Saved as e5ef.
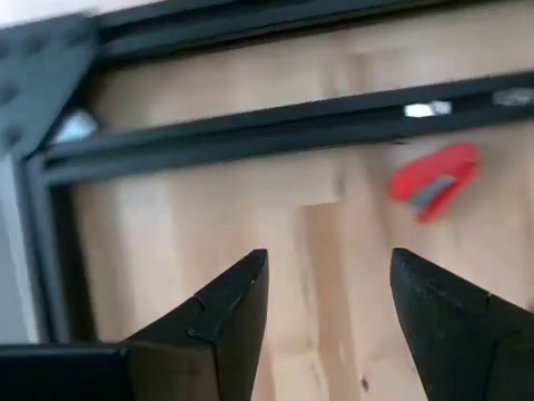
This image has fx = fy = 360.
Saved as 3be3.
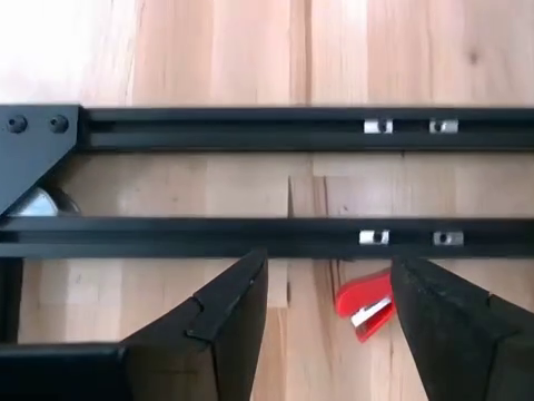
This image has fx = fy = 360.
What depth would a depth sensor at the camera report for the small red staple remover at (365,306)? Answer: Approximately 6.7 in.
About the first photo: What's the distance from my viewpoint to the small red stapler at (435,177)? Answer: Approximately 6.0 in.
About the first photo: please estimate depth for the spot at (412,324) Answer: Approximately 3.4 in.
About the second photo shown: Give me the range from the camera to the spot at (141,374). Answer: Approximately 1.5 in.
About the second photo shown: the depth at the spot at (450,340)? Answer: Approximately 2.7 in.
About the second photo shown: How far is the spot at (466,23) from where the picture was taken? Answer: Approximately 7.5 in.
